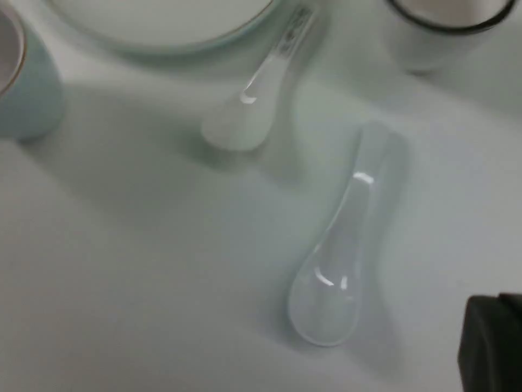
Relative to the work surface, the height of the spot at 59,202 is 0 millimetres.
